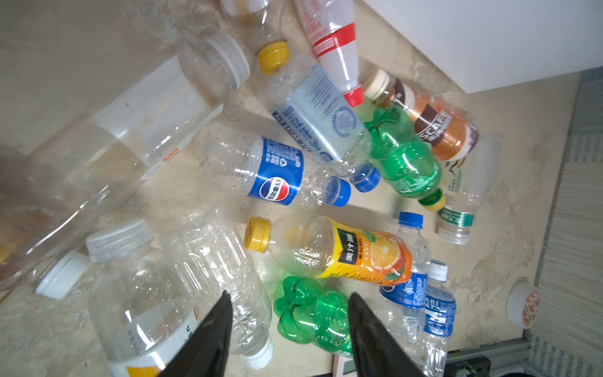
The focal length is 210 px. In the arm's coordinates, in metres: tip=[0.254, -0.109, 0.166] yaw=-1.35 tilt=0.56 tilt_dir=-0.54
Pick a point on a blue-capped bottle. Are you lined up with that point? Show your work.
Blue-capped bottle: at (250, 165)
Spot straight below the gripper: (238, 222)
Error right in the image ≈ 0.001 m
Error up in the image ≈ 0.058 m
Image right, in the arm's axes = (cos(yaw), sin(yaw)) = (cos(-1.35), sin(-1.35)) = (0.219, -0.976)
Image up, in the arm's axes = (-sin(yaw), cos(yaw)) = (0.976, 0.219)
Move = error right × image right + error up × image up = 0.001 × (0.219, -0.976) + 0.058 × (0.976, 0.219) = (0.057, 0.012) m
Target = tip + move = (0.254, -0.109) + (0.057, 0.012) = (0.311, -0.097) m
Distance to move = √(0.057² + 0.012²) = 0.058 m
Lined up (within 0.02 m)? 0.058 ≥ 0.02, so no
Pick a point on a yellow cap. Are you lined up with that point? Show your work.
Yellow cap: at (258, 226)
Spot straight below the gripper: (238, 222)
Error right in the image ≈ 0.012 m
Error up in the image ≈ 0.004 m
Image right, in the arm's axes = (cos(yaw), sin(yaw)) = (cos(-1.35), sin(-1.35)) = (0.219, -0.976)
Image up, in the arm's axes = (-sin(yaw), cos(yaw)) = (0.976, 0.219)
Move = error right × image right + error up × image up = 0.012 × (0.219, -0.976) + 0.004 × (0.976, 0.219) = (0.007, -0.011) m
Target = tip + move = (0.254, -0.109) + (0.007, -0.011) = (0.261, -0.120) m
Distance to move = √(0.007² + (-0.011)²) = 0.013 m
Lined up (within 0.02 m)? 0.013 < 0.02, so yes
